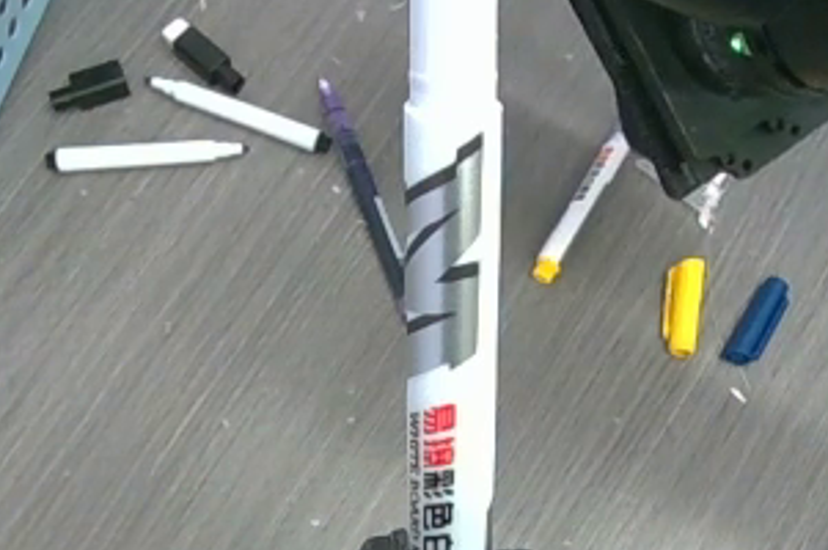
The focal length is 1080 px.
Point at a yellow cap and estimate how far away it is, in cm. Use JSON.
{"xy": [680, 323], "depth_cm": 45.4}
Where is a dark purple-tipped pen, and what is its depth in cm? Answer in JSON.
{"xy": [369, 199], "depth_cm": 46.0}
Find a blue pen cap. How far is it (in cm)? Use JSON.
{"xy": [755, 334], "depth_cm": 45.7}
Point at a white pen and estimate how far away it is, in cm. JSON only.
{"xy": [290, 130], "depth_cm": 46.4}
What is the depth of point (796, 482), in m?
0.45
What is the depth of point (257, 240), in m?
0.46
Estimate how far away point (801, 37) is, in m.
0.25
